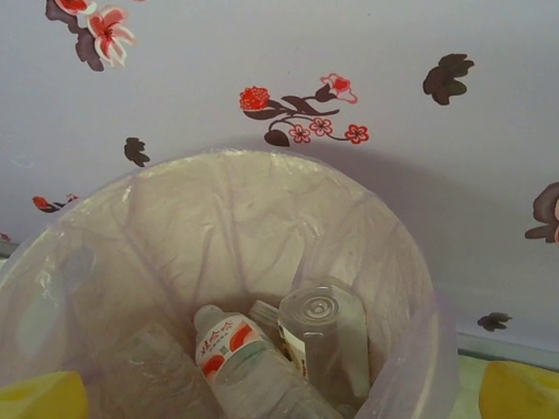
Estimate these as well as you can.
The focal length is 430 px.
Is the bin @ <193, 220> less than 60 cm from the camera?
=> Yes.
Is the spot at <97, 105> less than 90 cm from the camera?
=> Yes.
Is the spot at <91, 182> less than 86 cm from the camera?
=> Yes.
